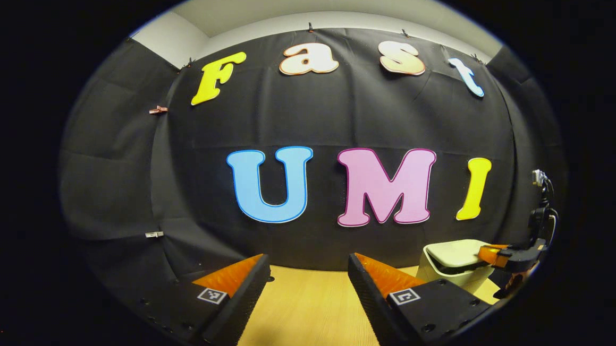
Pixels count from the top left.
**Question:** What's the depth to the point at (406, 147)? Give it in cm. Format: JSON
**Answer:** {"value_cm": 51.5}

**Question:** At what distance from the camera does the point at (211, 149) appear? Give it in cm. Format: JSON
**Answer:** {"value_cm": 62.3}

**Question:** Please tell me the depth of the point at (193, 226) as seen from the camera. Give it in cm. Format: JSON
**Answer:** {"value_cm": 64.2}

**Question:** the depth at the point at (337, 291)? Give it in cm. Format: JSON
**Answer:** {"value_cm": 50.8}

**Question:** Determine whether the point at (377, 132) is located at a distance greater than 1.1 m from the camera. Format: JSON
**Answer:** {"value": false}

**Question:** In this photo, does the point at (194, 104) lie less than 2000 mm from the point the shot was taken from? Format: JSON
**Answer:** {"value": true}

